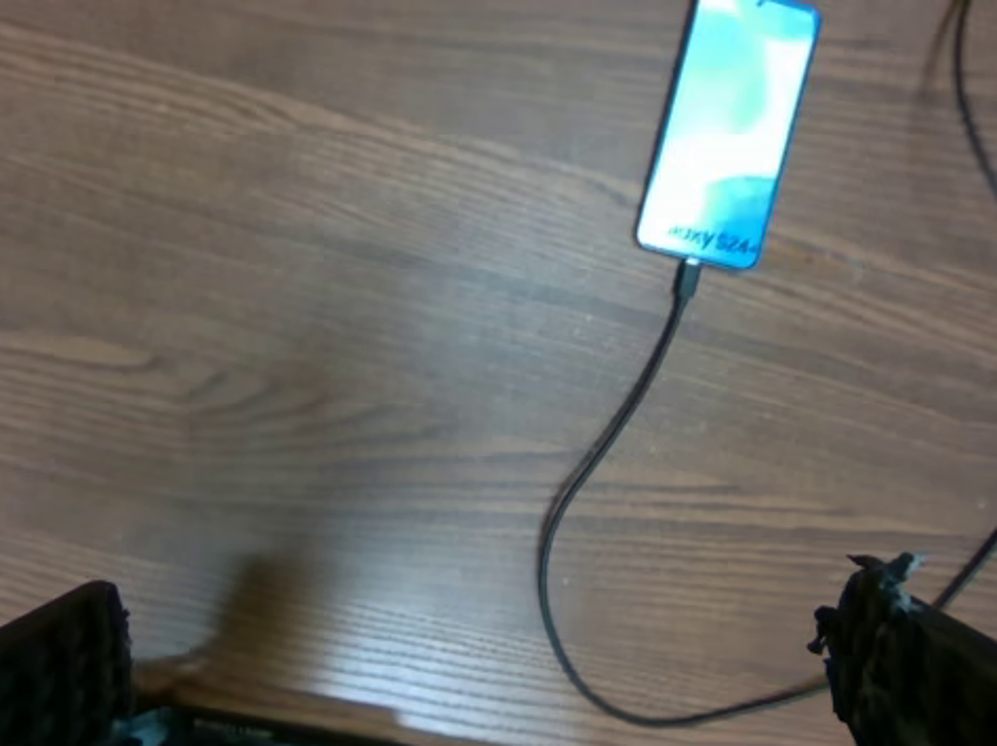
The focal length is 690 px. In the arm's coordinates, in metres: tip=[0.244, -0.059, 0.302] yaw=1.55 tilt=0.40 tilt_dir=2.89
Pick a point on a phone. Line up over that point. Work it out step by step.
Phone: pixel (741, 74)
Spot straight below the gripper: (408, 398)
Offset right in the picture ≈ 0.192 m
Offset up in the picture ≈ 0.192 m
Picture right, in the arm's axes = (cos(yaw), sin(yaw)) = (cos(1.55), sin(1.55)) = (0.021, 1.000)
Picture up, in the arm's axes = (-sin(yaw), cos(yaw)) = (-1.000, 0.021)
Move = offset right * picture right + offset up * picture up = 0.192 * (0.021, 1.000) + 0.192 * (-1.000, 0.021) = (-0.188, 0.196) m
Target = tip + move = (0.244, -0.059) + (-0.188, 0.196) = (0.056, 0.137) m
Distance to move = sqrt((-0.188)^2 + 0.196^2) = 0.272 m
Lined up already (within 0.02 m)? 0.272 >= 0.02, so no
